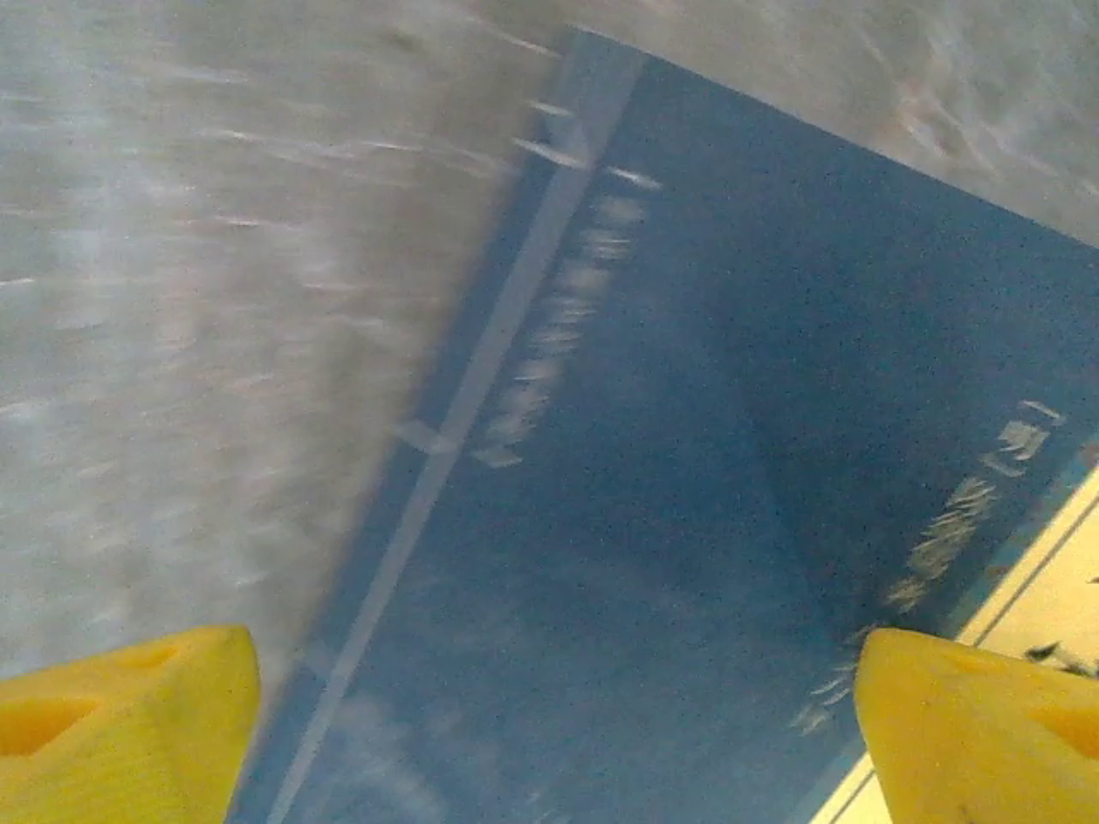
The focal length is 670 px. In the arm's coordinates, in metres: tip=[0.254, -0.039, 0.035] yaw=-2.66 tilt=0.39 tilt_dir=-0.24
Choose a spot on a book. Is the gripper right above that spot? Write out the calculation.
Book: at (758, 407)
Where the gripper would land: (589, 604)
Offset right in the image ≈ 0.024 m
Offset up in the image ≈ 0.034 m
Image right, in the arm's axes = (cos(yaw), sin(yaw)) = (cos(-2.66), sin(-2.66)) = (-0.886, -0.463)
Image up, in the arm's axes = (-sin(yaw), cos(yaw)) = (0.463, -0.886)
Move = offset right · image right + offset up · image up = 0.024 · (-0.886, -0.463) + 0.034 · (0.463, -0.886) = (-0.006, -0.041) m
Target = tip + move = (0.254, -0.039) + (-0.006, -0.041) = (0.248, -0.080) m
Length of the move = √((-0.006)² + (-0.041)²) = 0.041 m
Lined up (within 0.02 m)? 0.041 ≥ 0.02, so no
